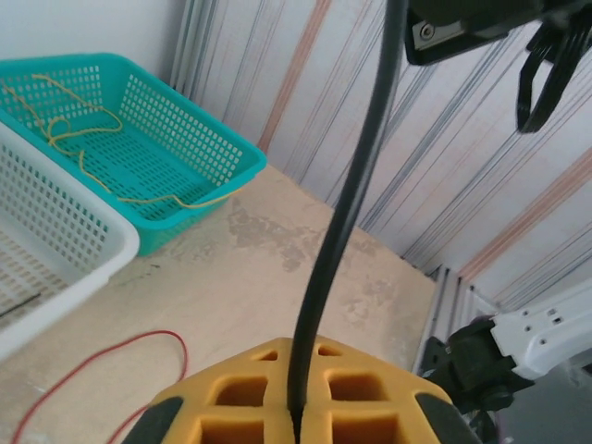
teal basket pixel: (199, 121)
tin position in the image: tin not visible
